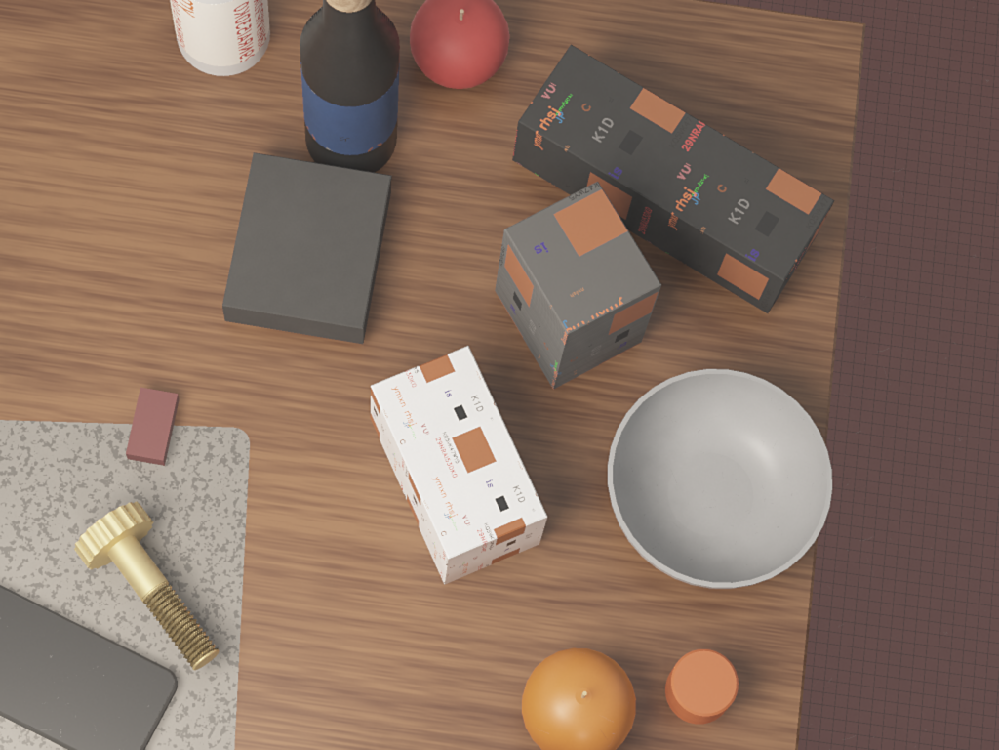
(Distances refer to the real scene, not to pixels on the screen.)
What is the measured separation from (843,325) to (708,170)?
0.81 m

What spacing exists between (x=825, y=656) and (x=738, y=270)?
0.77 meters

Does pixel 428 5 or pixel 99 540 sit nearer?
pixel 99 540

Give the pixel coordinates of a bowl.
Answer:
(719, 479)

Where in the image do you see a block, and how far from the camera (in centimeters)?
[152, 426], 149.3 centimeters

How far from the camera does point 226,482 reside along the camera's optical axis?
1.50 metres

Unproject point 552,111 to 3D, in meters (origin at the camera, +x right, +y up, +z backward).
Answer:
(0.034, 0.166, -1.514)

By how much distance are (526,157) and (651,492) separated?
233 millimetres

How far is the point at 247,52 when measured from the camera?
5.112 feet

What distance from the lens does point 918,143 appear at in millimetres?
2352

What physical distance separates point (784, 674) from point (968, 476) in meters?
0.82

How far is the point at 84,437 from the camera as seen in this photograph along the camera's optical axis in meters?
1.50

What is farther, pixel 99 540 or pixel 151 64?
pixel 151 64

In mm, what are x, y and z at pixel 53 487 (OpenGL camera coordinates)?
(-277, -70, -1491)

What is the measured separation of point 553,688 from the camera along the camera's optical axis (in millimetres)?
1411

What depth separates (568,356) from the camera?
1471 mm

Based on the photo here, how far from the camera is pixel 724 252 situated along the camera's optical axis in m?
1.50

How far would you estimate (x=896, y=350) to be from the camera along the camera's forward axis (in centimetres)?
228.7

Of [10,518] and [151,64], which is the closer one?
[10,518]
